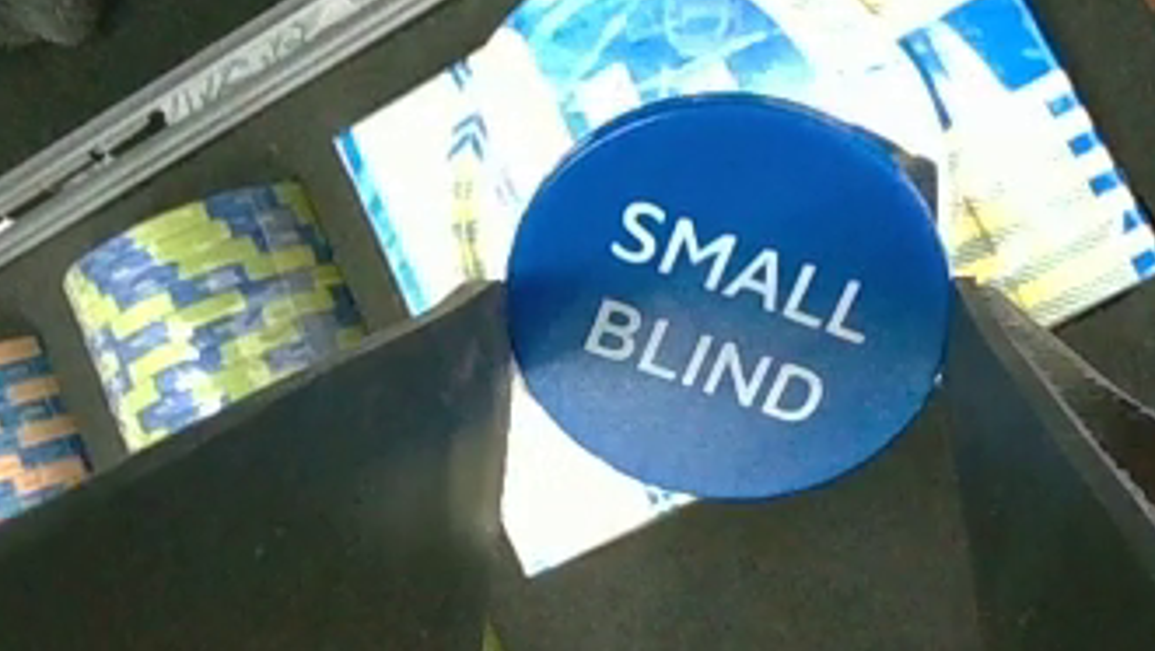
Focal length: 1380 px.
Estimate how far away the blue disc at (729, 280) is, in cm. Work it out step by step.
True size ≈ 4.1 cm
Opposite edges: (729, 96), (729, 495)
Size in the image = 495 - 96 = 399 px
Depth = focal length × true size / size in the image = 1380 × 4.1 / 399 = 14.2 cm
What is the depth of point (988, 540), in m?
0.13
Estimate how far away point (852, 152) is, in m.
0.13
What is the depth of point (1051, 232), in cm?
16.2
